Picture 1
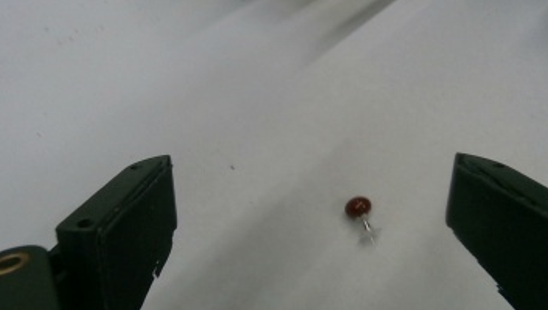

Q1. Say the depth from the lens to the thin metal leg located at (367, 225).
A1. 146mm

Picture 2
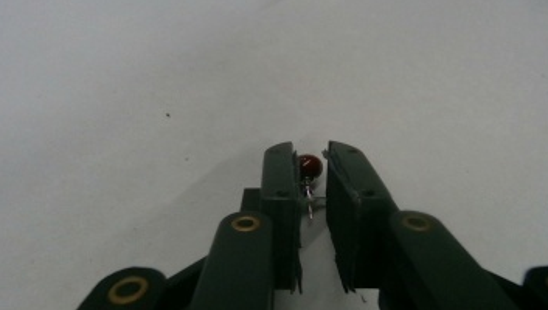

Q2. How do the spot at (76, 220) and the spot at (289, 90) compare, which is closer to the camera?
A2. the spot at (76, 220)

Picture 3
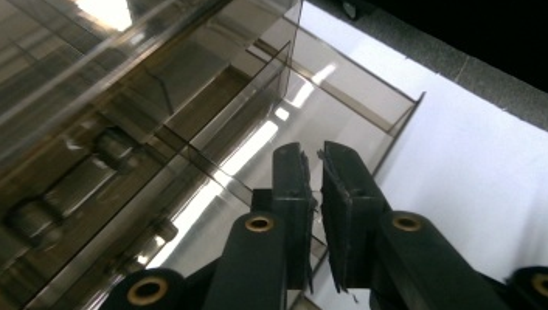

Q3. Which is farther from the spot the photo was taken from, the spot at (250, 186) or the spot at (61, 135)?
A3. the spot at (250, 186)

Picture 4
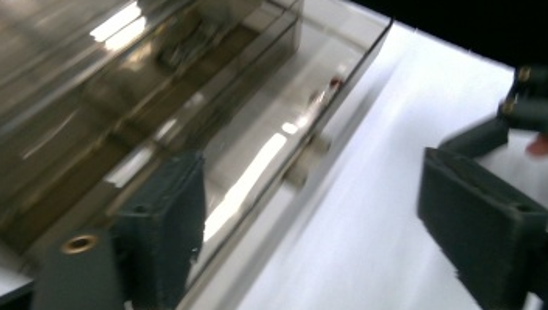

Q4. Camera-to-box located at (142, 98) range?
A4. 155mm

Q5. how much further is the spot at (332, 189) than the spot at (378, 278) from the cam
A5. 29mm

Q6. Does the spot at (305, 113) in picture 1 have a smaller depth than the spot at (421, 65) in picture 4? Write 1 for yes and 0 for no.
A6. 1

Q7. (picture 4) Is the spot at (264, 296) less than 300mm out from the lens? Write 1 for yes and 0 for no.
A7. 1

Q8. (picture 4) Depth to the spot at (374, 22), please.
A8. 311mm

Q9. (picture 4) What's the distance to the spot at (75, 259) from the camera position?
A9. 62mm

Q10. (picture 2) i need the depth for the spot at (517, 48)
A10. 156mm

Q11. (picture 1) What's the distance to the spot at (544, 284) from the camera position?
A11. 65mm

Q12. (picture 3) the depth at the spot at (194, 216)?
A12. 172mm

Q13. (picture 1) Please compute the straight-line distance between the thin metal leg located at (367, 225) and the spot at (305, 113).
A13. 64mm

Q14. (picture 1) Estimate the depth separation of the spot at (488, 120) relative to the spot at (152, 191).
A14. 96mm

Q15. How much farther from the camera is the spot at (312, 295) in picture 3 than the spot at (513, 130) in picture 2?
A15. 27mm

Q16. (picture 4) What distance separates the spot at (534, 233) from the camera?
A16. 65mm

